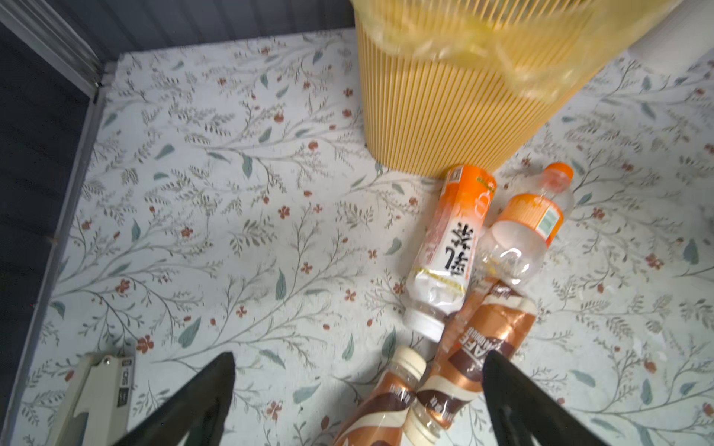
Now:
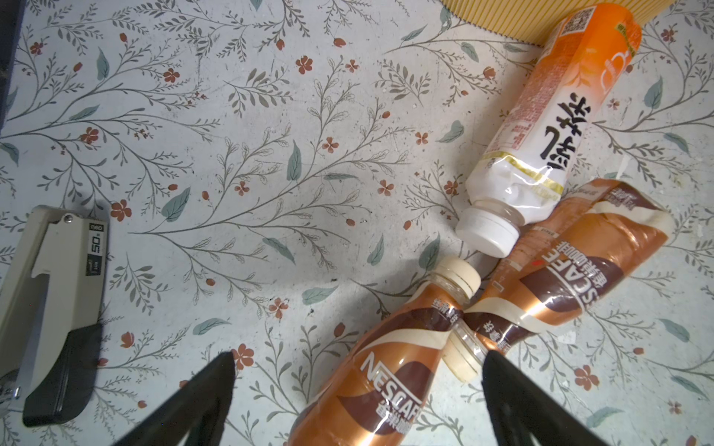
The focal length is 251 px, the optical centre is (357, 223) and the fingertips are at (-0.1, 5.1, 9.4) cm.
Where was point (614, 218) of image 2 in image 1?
[497, 307]
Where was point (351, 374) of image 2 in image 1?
out of view
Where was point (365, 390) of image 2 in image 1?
out of view
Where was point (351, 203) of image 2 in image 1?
[326, 311]
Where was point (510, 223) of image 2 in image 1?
[434, 318]
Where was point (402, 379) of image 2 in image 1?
out of view
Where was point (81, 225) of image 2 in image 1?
[116, 363]
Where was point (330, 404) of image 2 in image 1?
out of view
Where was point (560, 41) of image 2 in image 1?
[448, 187]
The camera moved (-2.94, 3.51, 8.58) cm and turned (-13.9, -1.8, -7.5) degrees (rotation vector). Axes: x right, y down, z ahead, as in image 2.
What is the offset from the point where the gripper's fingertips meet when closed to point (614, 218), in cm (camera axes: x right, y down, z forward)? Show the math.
Same point in image 1: (497, 307)
Lens distortion: small
Without the rotation = (497, 307) rotated by (13.9, 1.8, 7.5) degrees = (491, 261)
Shift in x = 491 - 614 = -123 px
Pixels from centre = 491 - 357 = 134 px
Depth = (focal length × move right - pixels from centre × move ahead) / shift = (251 × (-2.94) - 134 × 8.58) / (-123) = (-737.94 - 1149.72) / (-123) = -1887.66 / (-123) = 15.3 cm
Right of the camera = (x - centre x) × depth / focal length = (614 - 357) × 15.3 / 251 = 15.7 cm
Down from the camera = (y - centre y) × depth / focal length = (218 - 223) × 15.3 / 251 = -0.3 cm
Offset = (right, down, depth) - fingertips = (15.7, -0.3, 15.3) - (-0.1, 5.1, 9.4) = (15.8, -5.4, 5.9) cm
Between the fingers? no
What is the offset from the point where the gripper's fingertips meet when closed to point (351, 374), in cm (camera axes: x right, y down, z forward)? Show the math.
Same point in image 1: out of view, so can't triangulate
Depth ≈ 15.9 cm
Right of the camera ≈ -0.4 cm
Down from the camera ≈ 9.0 cm
Offset = (right, down, depth) - fingertips = (-0.4, 9.0, 15.9) - (-0.1, 5.1, 9.4) = (-0.3, 3.9, 6.5) cm
Between the fingers? no
